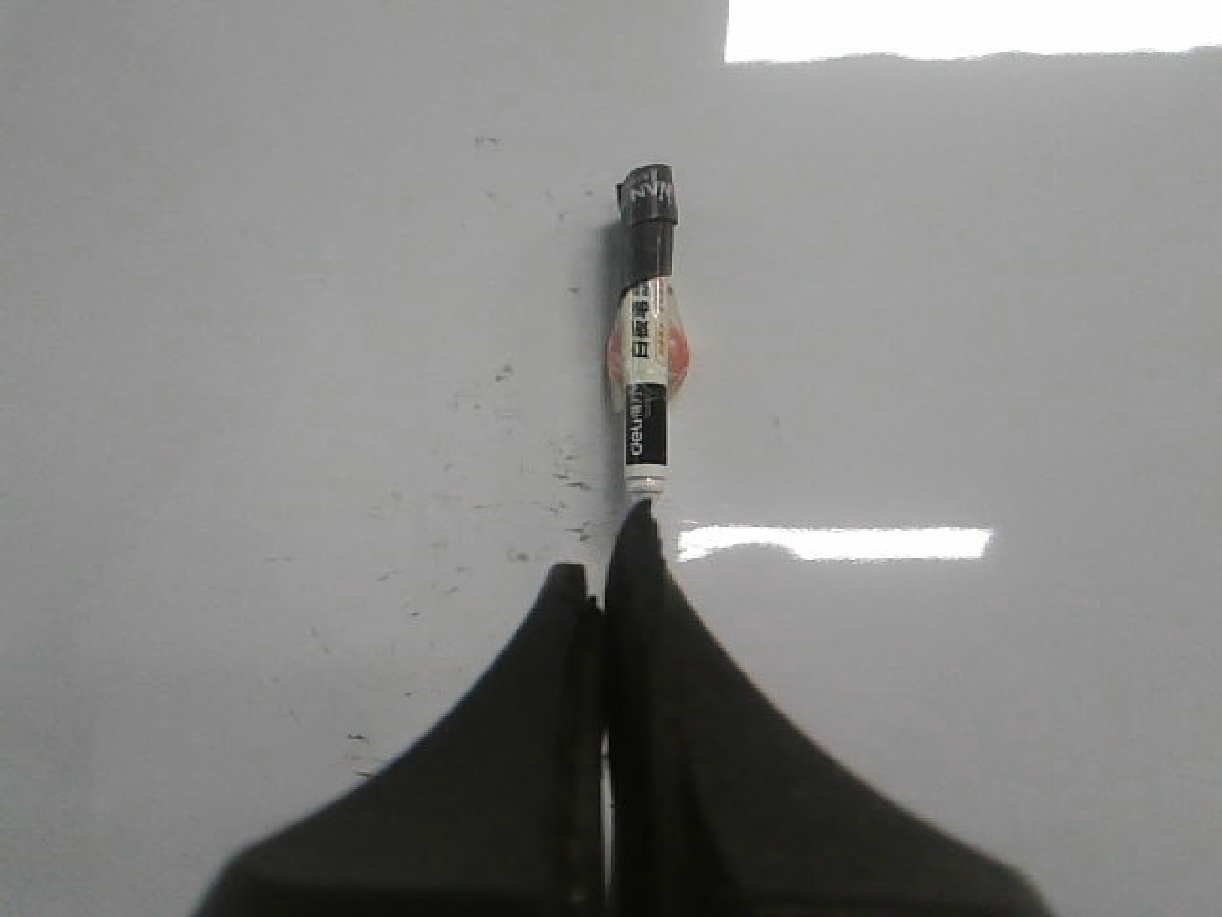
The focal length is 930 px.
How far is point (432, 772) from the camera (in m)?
0.072
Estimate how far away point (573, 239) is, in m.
0.353
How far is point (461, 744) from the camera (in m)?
0.078
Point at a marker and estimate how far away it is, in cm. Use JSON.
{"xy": [646, 333], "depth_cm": 32.0}
